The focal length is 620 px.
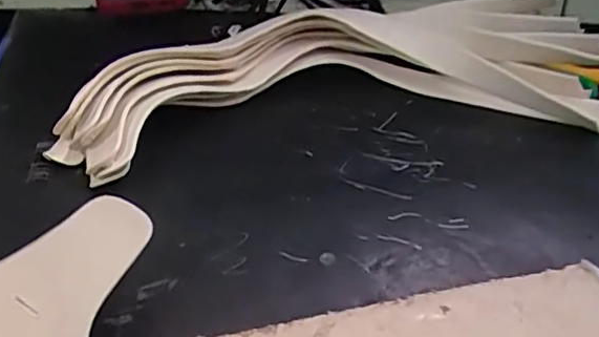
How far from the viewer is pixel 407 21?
0.470 meters

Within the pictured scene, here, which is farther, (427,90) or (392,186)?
(427,90)

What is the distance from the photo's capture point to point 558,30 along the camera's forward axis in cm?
47.2

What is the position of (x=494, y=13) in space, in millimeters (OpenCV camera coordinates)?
(153, -122, 483)

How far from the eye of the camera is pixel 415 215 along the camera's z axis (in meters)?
0.340

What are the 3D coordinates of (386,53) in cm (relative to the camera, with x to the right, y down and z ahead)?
(6.6, -8.7, 46.6)

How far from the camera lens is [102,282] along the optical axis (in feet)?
0.853

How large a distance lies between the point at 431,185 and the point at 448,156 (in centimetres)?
3.3

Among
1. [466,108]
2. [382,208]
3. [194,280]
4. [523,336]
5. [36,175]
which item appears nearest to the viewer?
[523,336]

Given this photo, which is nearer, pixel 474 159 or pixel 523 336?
pixel 523 336

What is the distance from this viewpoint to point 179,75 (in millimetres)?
431

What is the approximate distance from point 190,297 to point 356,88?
216 millimetres

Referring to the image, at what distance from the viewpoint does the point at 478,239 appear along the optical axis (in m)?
0.325

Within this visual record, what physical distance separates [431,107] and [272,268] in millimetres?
193

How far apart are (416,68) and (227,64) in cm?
14.3

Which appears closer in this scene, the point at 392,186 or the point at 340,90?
the point at 392,186

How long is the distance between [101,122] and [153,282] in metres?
0.113

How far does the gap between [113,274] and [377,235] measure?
13.6 cm

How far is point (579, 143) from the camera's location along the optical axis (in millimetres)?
406

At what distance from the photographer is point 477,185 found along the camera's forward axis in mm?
367

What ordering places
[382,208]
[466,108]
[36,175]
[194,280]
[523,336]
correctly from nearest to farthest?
[523,336]
[194,280]
[382,208]
[36,175]
[466,108]

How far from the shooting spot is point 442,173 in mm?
373

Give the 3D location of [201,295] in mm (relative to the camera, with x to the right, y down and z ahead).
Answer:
(-47, 62, 300)
